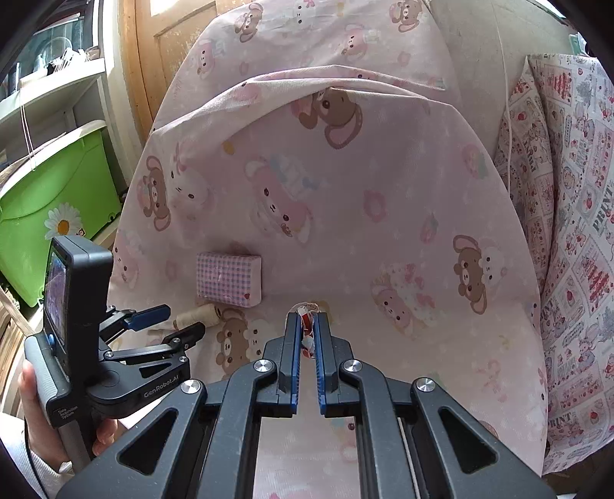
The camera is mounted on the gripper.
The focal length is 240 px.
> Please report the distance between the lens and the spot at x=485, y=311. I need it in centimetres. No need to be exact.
20
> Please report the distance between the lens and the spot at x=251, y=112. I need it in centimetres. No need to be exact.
15
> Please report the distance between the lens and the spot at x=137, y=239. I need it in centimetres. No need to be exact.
26
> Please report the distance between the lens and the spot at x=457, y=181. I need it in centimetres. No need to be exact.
17
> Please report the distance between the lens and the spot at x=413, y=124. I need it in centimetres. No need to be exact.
14
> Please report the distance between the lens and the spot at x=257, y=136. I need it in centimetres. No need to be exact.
17
